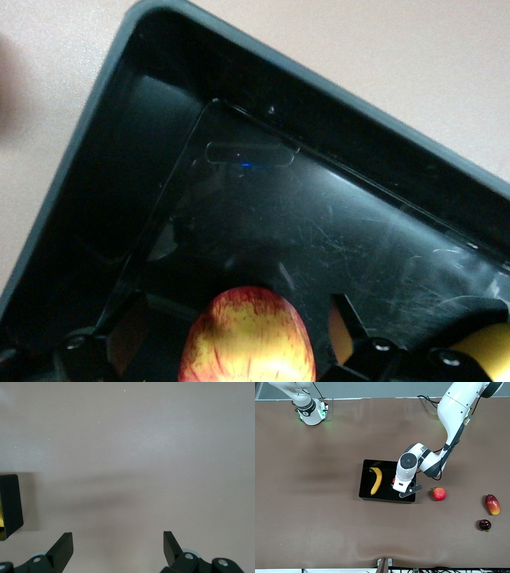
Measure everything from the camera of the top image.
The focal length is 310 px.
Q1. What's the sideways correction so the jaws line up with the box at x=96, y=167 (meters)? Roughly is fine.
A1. 0.04 meters to the left

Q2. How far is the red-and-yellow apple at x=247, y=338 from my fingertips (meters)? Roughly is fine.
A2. 0.03 meters

